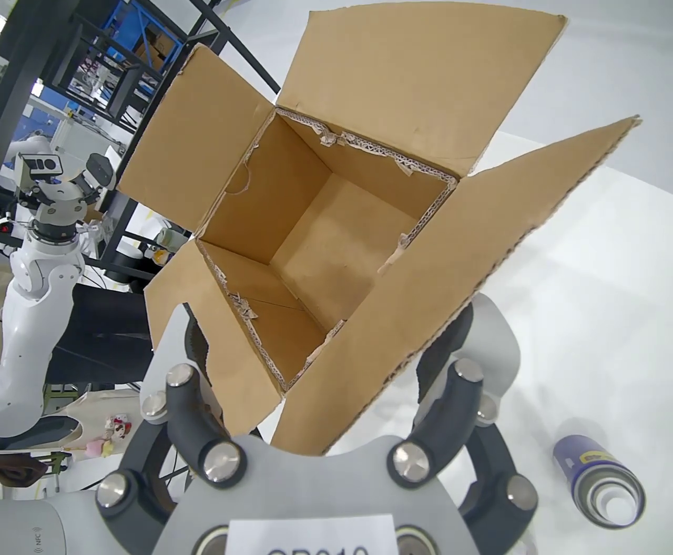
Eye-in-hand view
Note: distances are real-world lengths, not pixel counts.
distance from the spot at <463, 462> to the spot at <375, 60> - 17.1 in
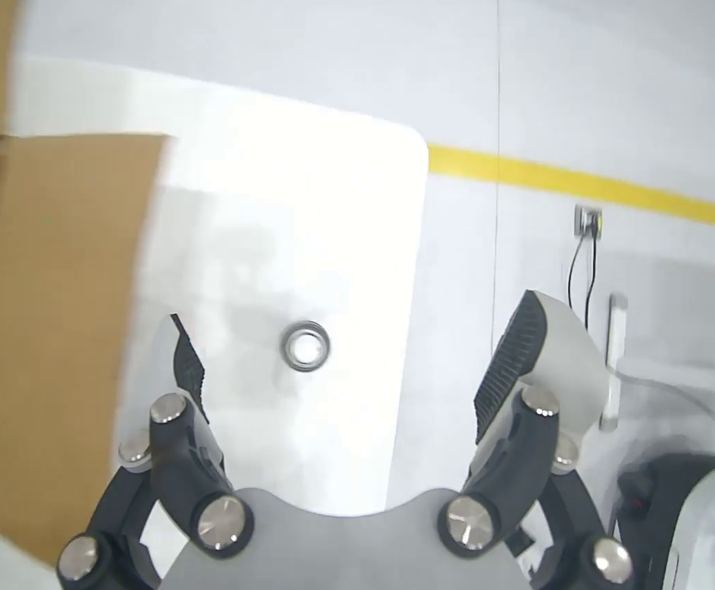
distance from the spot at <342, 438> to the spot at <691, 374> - 42.1 in
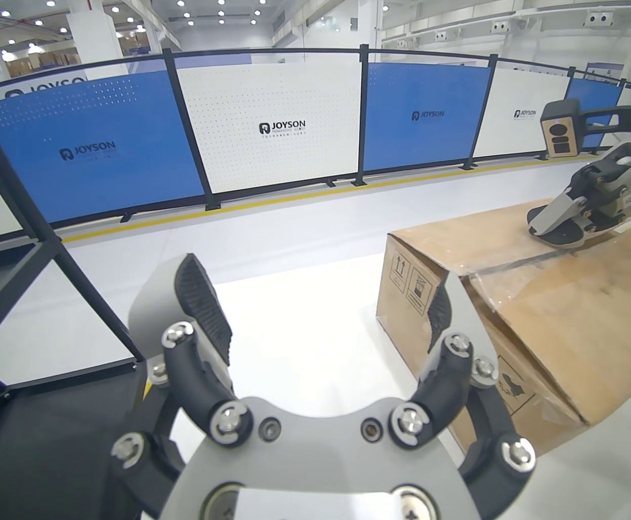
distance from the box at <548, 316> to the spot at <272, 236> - 68.8 in
